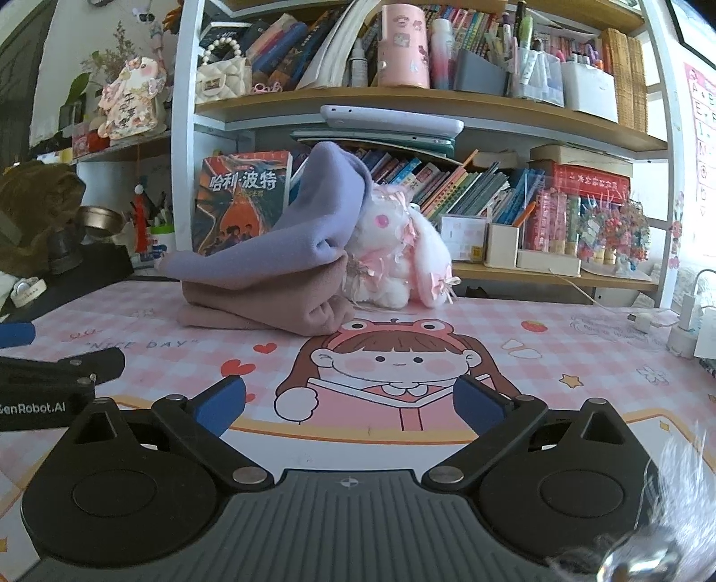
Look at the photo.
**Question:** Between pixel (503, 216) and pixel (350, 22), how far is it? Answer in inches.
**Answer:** Roughly 16.8 in.

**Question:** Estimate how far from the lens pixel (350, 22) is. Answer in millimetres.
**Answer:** 394 mm or so.

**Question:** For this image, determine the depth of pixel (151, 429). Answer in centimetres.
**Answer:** Looks like 7.1 cm.

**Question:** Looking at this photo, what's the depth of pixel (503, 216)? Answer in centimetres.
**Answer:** Approximately 54.6 cm.

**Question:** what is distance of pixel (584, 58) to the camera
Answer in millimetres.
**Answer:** Depth: 365 mm.

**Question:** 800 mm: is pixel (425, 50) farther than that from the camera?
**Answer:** No

